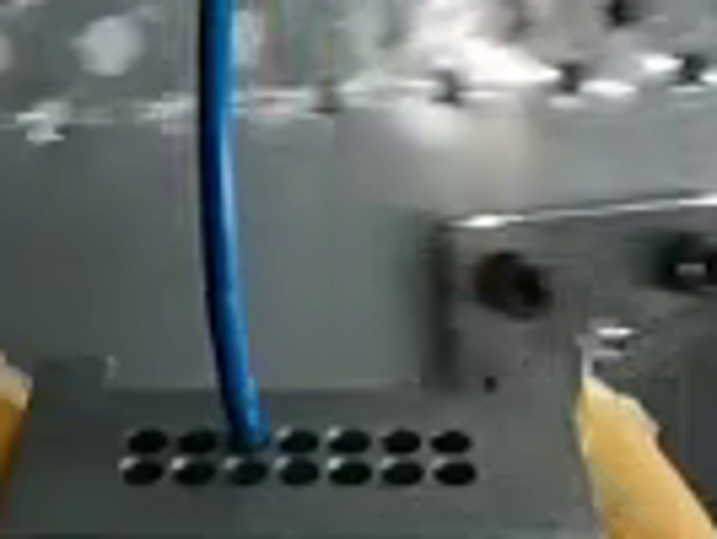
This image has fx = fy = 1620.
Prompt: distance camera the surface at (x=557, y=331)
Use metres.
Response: Around 0.254 m

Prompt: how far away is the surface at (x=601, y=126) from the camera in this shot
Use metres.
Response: Around 0.256 m

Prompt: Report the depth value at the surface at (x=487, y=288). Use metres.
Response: Around 0.250 m

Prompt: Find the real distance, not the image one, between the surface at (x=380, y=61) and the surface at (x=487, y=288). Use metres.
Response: Around 0.038 m

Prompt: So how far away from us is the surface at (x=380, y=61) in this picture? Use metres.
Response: Around 0.245 m

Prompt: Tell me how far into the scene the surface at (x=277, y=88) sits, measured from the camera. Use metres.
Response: Around 0.241 m

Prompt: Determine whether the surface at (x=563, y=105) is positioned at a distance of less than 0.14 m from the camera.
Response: Nope

